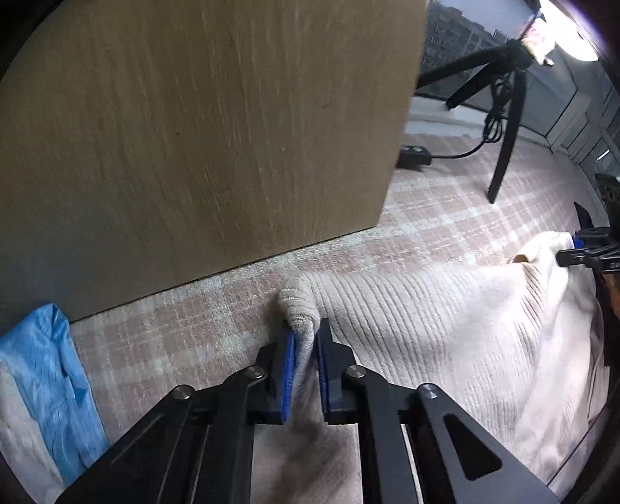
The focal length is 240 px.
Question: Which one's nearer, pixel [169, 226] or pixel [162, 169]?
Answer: pixel [162, 169]

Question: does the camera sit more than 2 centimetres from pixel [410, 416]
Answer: yes

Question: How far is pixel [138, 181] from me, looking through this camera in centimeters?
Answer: approx. 7.3 centimetres

